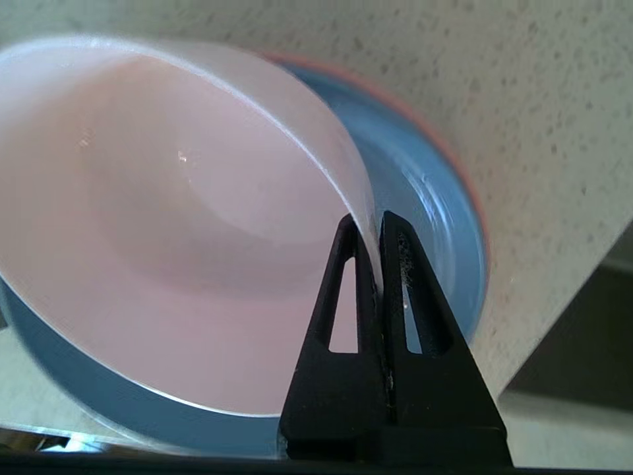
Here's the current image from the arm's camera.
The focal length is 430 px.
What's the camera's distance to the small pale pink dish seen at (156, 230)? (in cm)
19.7
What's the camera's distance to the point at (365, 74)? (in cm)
16.8
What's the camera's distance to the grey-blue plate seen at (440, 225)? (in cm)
18.5
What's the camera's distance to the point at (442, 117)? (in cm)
17.8
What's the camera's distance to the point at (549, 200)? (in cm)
20.0
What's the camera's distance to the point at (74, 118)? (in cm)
16.3
